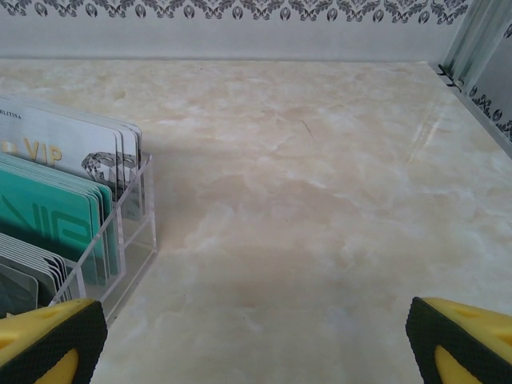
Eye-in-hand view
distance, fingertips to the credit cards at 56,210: 4.7 inches
